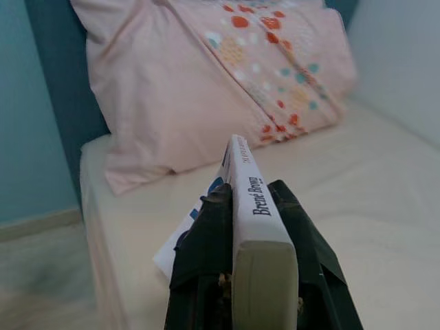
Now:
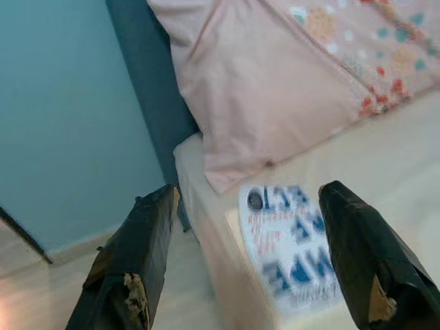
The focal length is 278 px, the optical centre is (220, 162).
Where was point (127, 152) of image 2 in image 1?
[30, 144]
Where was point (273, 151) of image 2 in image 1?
[174, 159]
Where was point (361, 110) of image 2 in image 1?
[262, 135]
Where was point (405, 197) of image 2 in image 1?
hidden
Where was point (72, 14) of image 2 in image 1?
out of view
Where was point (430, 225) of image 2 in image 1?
hidden
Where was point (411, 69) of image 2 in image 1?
[306, 107]
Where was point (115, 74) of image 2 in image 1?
[25, 57]
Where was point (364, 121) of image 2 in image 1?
[266, 146]
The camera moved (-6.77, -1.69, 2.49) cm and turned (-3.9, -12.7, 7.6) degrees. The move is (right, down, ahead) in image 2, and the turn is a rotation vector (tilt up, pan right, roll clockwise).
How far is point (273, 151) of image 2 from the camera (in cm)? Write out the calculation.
Same point in image 1: (174, 159)
Lens distortion: small
Corrected for the turn = (174, 159) rotated by (3.9, 12.7, -7.6) degrees = (235, 142)
Parallax in x = 235 - 273 = -38 px
Pixels from centre = 235 - 220 = 15 px
Depth = (focal length · move right - pixels from centre · move ahead) / parallax = (278 · (-6.77) - 15 · 2.49) / (-38) = (-1882.06 - 37.35) / (-38) = -1919.41 / (-38) = 50.5 cm
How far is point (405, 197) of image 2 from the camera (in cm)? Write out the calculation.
Same point in image 1: hidden, so can't triangulate
Estimated depth ≈ 42.7 cm
